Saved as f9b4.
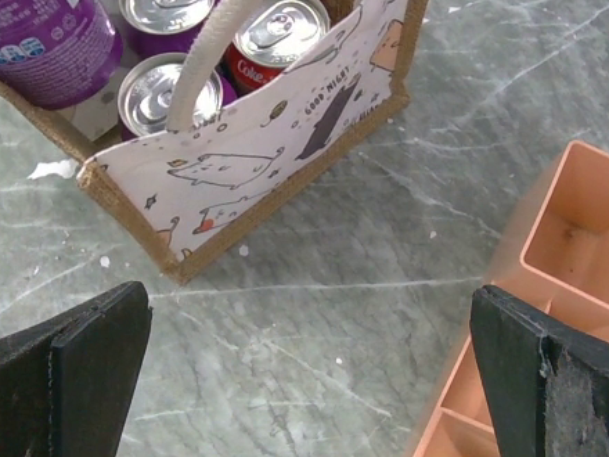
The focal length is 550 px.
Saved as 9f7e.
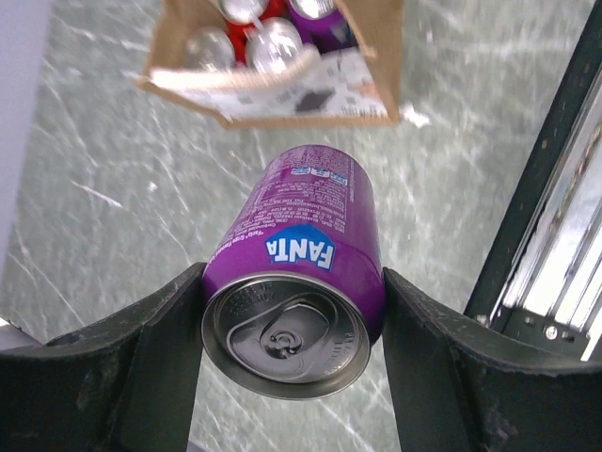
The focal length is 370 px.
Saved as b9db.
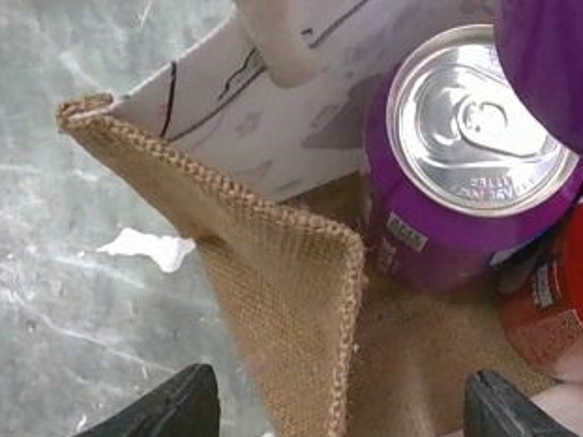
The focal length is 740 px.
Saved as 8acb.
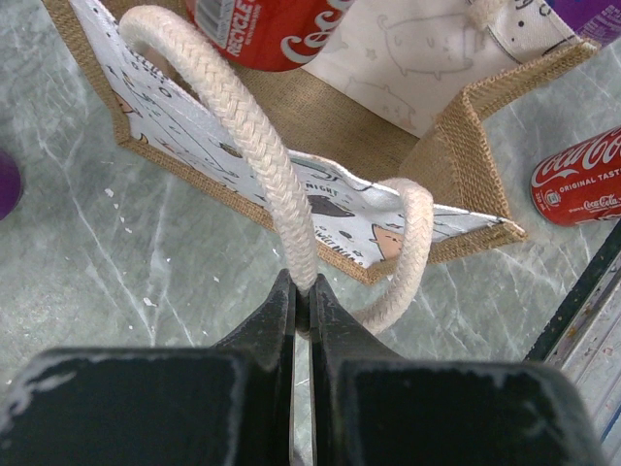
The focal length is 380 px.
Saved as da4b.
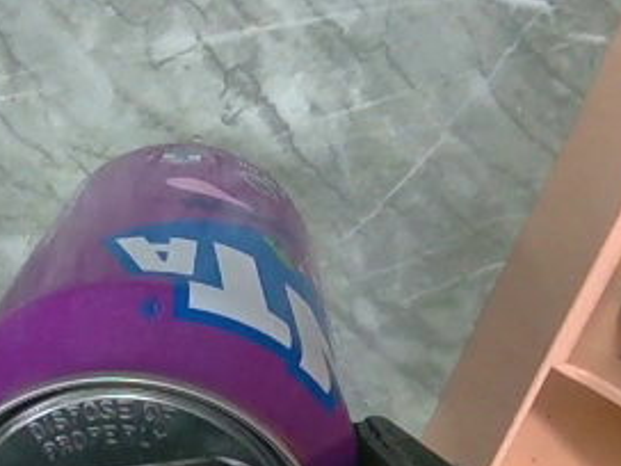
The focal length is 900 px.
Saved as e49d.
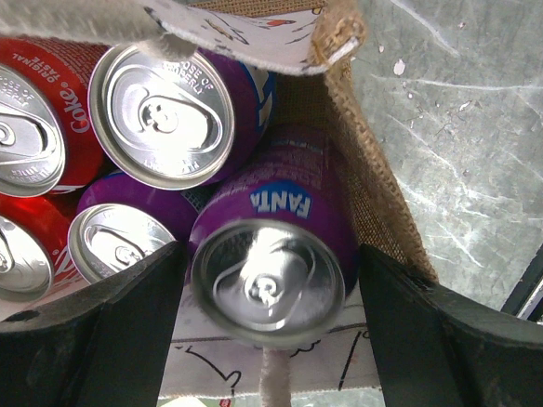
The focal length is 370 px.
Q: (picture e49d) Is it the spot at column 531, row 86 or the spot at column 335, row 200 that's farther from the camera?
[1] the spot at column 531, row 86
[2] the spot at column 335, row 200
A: 1
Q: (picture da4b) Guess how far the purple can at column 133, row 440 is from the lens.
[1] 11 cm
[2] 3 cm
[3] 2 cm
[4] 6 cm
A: 1
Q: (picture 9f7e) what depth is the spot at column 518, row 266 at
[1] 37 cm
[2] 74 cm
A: 1
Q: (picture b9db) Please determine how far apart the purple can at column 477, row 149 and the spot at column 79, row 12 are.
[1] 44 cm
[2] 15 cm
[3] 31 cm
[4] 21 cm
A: 4
